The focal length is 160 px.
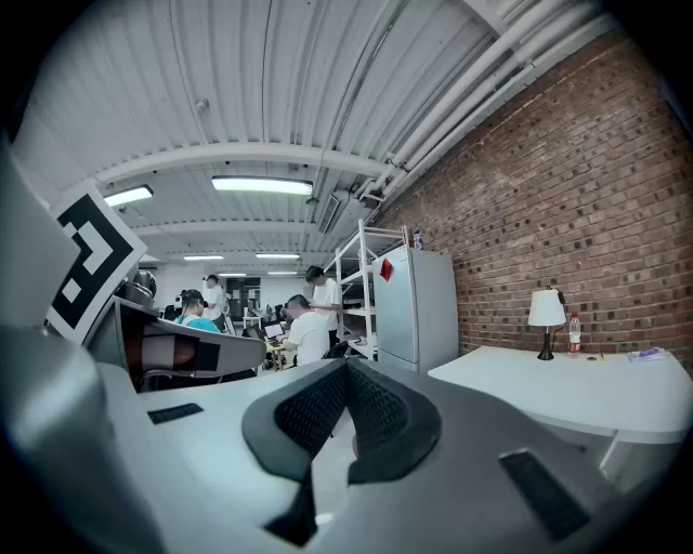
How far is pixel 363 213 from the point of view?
257.7 centimetres

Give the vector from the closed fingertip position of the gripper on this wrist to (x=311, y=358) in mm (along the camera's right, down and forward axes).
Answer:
(-320, 646, 1257)

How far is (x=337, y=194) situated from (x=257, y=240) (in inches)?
110.61

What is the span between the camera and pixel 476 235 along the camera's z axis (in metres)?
1.105

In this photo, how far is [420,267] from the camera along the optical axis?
44.42 inches

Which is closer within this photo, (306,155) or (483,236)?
(483,236)

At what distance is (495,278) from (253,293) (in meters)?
4.966

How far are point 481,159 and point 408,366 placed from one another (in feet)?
5.685

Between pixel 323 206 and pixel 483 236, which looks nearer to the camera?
pixel 483 236

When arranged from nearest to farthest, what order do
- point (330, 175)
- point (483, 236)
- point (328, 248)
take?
point (483, 236) → point (330, 175) → point (328, 248)

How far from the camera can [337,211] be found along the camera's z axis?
2.540 meters

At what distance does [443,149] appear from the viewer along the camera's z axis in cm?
124.3

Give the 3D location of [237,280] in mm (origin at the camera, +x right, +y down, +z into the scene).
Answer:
(-3125, 23, 4158)

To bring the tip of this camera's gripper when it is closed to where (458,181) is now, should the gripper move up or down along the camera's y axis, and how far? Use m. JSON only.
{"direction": "up", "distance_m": 0.949}

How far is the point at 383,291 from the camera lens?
136.4cm

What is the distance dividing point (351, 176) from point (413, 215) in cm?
106.6

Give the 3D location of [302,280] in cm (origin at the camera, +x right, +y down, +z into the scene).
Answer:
(-130.3, 2.4, 461.2)

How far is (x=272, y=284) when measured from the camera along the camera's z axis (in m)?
4.306

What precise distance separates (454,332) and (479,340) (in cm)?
21.4

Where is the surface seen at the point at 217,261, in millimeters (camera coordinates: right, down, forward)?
(-3890, -556, 4128)

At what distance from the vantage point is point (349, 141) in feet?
5.028

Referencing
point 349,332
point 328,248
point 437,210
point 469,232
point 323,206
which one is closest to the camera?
point 469,232

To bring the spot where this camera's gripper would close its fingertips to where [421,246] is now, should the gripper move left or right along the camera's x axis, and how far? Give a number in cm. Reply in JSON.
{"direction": "right", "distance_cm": 60.4}

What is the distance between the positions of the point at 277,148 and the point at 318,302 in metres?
1.820

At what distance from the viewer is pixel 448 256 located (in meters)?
1.282

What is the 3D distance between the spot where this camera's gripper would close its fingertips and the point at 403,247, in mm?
1127
